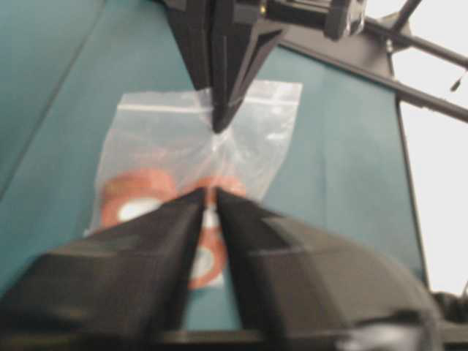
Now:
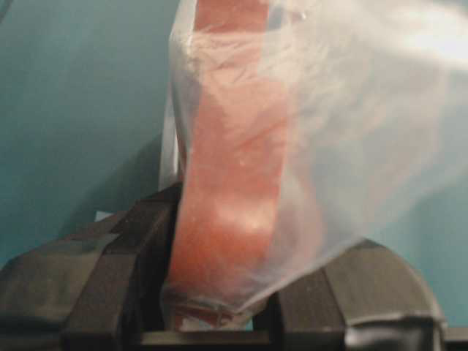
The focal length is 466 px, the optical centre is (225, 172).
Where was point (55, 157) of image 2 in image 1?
[80, 218]
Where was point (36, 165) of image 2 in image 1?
[71, 220]
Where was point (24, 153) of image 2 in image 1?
[66, 214]
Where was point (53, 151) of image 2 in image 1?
[79, 215]
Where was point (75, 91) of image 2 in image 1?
[91, 187]
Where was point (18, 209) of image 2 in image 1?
[63, 239]
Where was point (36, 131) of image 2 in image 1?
[72, 205]
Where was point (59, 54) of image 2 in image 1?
[84, 168]
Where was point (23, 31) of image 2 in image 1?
[68, 154]
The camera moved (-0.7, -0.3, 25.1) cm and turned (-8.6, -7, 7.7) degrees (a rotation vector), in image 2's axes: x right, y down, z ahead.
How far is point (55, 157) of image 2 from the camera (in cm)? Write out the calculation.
Same point in image 1: (80, 218)
Lens distortion: small
Corrected for the turn = (80, 218) rotated by (8.6, 7, -7.7) degrees = (144, 162)
Disparity in x = 144 − 55 = 89 px
Pixels from centre = 144 − 225 = -81 px
Depth = (focal length × move right − pixels from centre × move ahead) / disparity = (466 × (-0.7) − (-81) × 25.1) / 89 = (-326.2 − (-2033.1)) / 89 = 1706.9 / 89 = 19.2 cm
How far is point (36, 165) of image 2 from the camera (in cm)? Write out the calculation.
Same point in image 1: (71, 220)
Lens distortion: small
Corrected for the turn = (71, 220) rotated by (8.6, 7, -7.7) degrees = (136, 165)
Disparity in x = 136 − 36 = 100 px
Pixels from centre = 136 − 225 = -89 px
Depth = (focal length × move right − pixels from centre × move ahead) / disparity = (466 × (-0.7) − (-89) × 25.1) / 100 = (-326.2 − (-2233.9)) / 100 = 1907.7 / 100 = 19.1 cm
